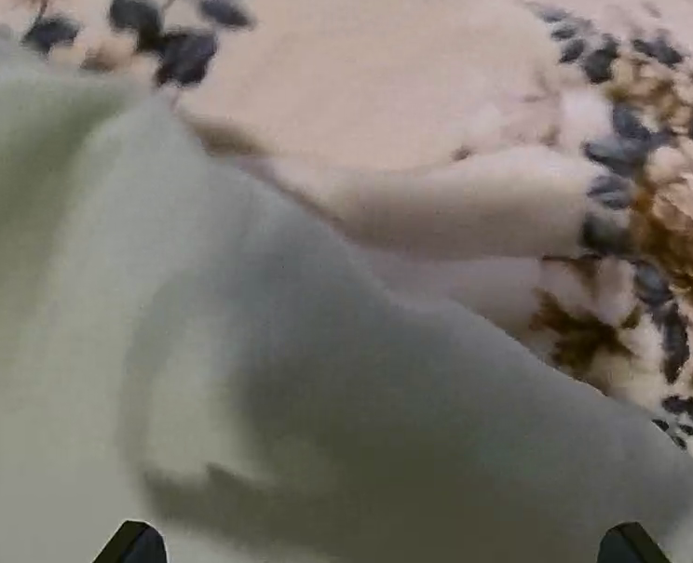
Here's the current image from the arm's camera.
From the camera, how far is the floral bedspread near (468, 10), in cm? Return JSON. Answer: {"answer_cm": 22}
Which is the closer of the two, pixel (93, 503) or pixel (643, 153)? Return JSON. Answer: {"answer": "pixel (93, 503)"}
What's the as-the-crow-flies distance from pixel (652, 148) to the floral bedspread near (468, 10), in cm? Return JSON. Answer: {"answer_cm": 10}
What's the depth to pixel (251, 435), in cm? Return JSON. Answer: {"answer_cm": 16}
How far is pixel (93, 503) from pixel (455, 123), in cm? Return JSON. Answer: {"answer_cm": 19}
Can you tell how far pixel (652, 148) is from the camera, in cm? Return JSON. Answer: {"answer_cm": 23}
How far from the camera would you say pixel (676, 60) is, in cm? Return JSON. Answer: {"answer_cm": 24}
